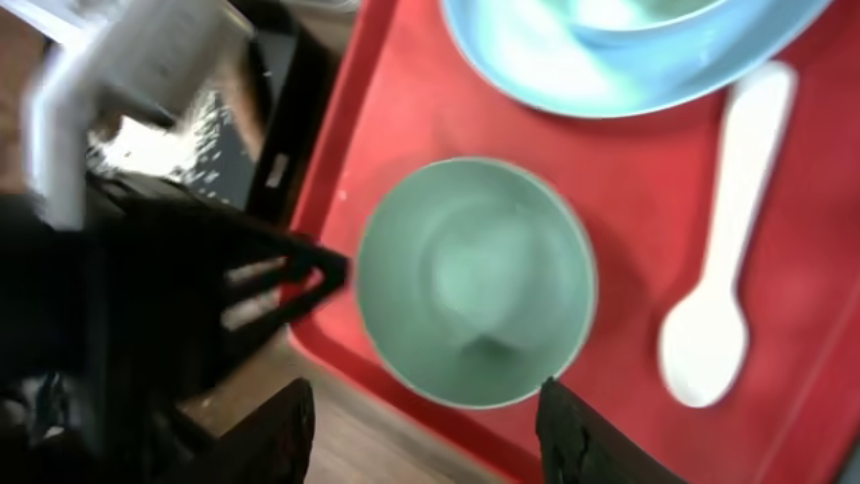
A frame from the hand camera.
deeper object, the white spoon vs the pale green bowl	The pale green bowl
the pale green bowl measured width	118 mm
